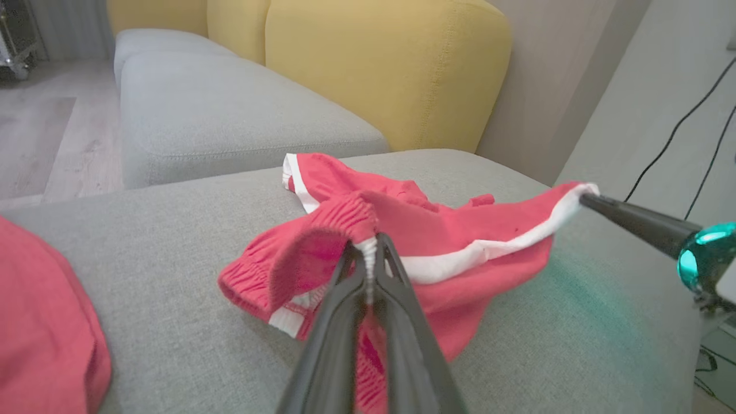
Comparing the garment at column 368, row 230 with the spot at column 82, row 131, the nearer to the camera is the garment at column 368, row 230.
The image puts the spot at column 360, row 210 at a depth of 4.0 inches.
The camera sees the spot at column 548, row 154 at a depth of 32.0 inches.
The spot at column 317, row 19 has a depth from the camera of 38.1 inches.
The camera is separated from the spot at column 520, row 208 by 9.5 inches.
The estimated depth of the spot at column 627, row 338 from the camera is 9.8 inches.
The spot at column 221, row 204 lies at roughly 11.4 inches from the camera.
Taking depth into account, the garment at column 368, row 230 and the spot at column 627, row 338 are 12.0 inches apart.
